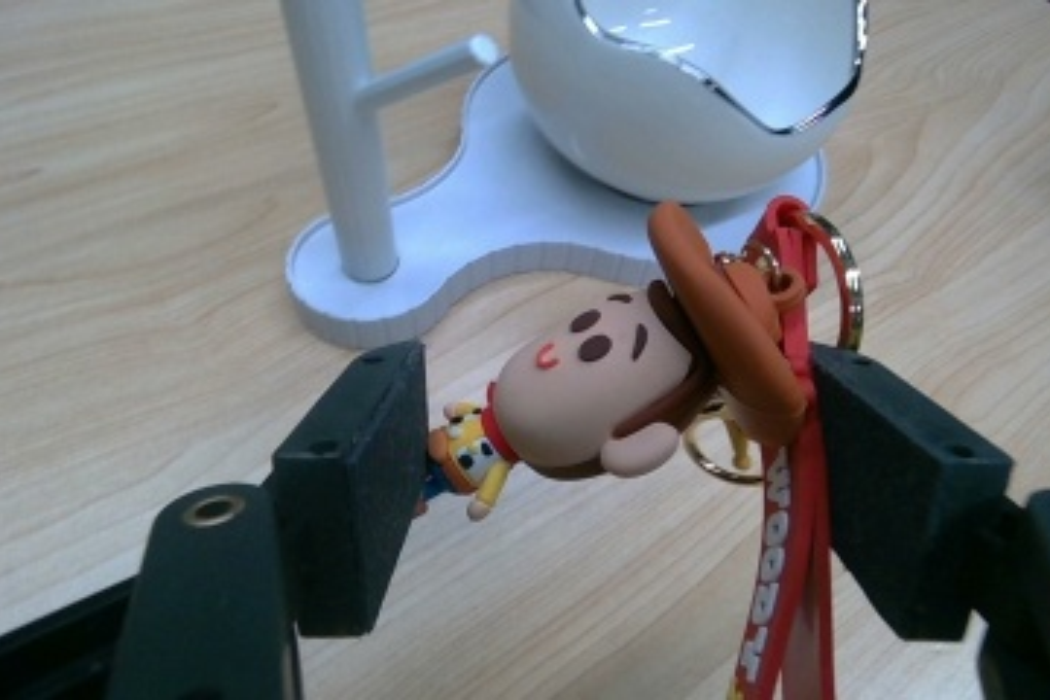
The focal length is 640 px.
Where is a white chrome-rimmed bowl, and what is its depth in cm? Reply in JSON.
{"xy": [689, 94], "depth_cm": 19.3}
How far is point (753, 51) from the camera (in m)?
0.273
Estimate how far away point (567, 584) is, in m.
0.185
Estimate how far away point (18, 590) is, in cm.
16.8
